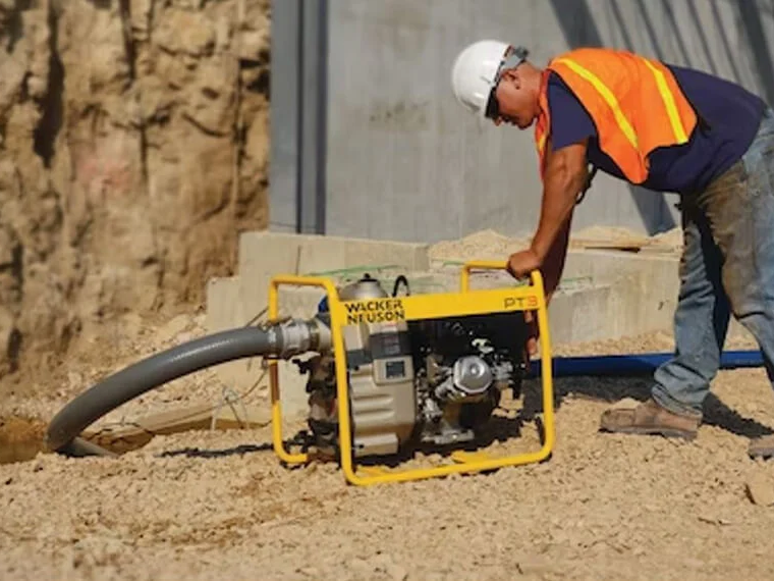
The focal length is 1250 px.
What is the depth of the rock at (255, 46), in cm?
936.7
